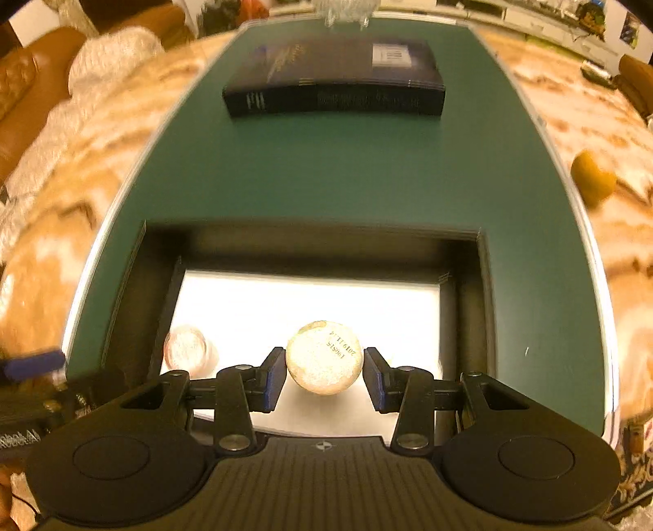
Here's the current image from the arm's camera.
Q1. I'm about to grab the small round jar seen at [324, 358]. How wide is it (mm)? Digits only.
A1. 34

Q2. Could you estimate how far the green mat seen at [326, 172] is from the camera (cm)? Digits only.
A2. 29.1

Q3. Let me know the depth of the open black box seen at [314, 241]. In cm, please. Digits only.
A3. 21.5

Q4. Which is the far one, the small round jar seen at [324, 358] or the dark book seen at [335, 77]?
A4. dark book

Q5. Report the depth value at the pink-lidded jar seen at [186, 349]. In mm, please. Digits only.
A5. 203

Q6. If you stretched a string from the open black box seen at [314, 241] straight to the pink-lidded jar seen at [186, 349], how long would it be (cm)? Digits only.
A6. 12.2

